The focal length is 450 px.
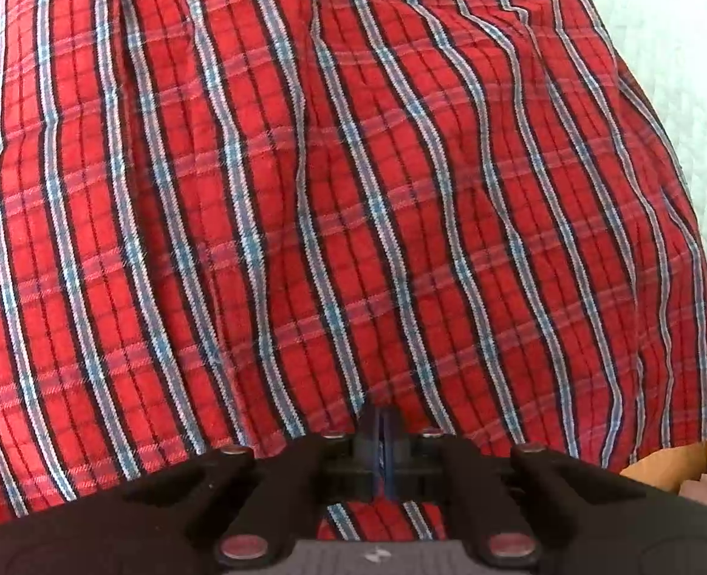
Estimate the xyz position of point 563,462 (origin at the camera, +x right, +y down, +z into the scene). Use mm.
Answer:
(43, 36, 81)

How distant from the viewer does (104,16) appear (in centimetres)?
12.7

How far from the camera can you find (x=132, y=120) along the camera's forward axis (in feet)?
0.42

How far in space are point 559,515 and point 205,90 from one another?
0.15 m

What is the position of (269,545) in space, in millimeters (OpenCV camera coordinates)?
(-13, 38, 59)

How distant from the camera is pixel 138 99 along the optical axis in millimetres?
130

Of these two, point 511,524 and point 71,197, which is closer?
point 511,524

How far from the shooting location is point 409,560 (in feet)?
0.18

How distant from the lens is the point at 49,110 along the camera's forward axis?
120 mm

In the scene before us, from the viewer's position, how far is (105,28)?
127mm

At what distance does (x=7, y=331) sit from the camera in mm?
110

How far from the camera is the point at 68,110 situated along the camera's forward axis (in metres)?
0.12

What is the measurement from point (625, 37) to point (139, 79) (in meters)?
0.27

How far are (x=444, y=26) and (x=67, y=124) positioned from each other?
147mm

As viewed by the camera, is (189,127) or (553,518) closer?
(553,518)

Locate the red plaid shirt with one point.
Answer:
(287, 185)

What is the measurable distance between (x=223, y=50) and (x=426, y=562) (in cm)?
15.4

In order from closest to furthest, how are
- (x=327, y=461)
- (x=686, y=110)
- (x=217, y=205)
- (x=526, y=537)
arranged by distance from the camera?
(x=526, y=537), (x=327, y=461), (x=217, y=205), (x=686, y=110)
